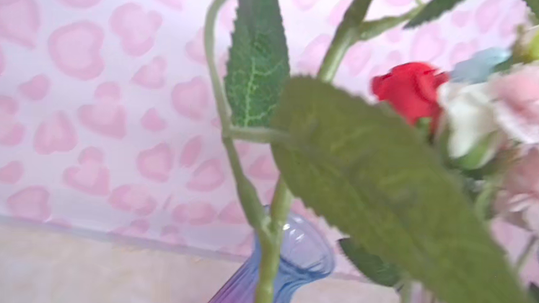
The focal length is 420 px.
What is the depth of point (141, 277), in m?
0.601
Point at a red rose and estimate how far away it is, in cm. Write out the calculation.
Position in the image: (408, 86)
Endpoints: (391, 70), (440, 107)
Size in pixels = √((440 − 391)² + (107 − 70)²) = 61 px
True size ≈ 4.3 cm
Depth = focal length × true size ÷ size in pixels = 420 × 4.3 ÷ 61 = 29.6 cm
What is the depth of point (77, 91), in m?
0.543
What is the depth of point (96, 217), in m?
0.643
